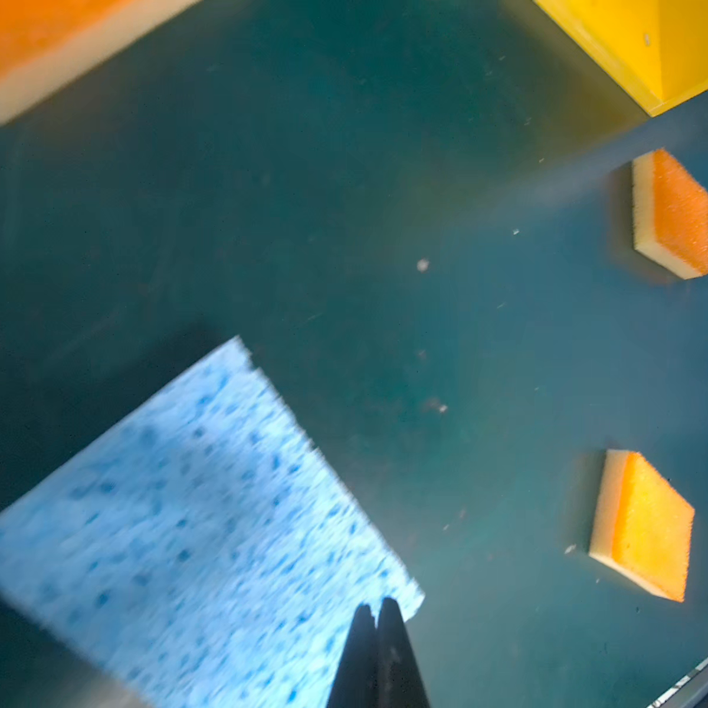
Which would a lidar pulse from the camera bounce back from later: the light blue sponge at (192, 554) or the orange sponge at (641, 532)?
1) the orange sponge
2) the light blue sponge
1) the orange sponge
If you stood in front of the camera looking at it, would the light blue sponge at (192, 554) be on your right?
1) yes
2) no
1) yes
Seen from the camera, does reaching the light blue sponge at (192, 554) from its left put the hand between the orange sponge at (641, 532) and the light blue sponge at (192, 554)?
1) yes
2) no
2) no
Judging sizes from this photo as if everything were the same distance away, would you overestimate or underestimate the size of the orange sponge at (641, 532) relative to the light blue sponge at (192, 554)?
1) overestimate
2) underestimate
2) underestimate
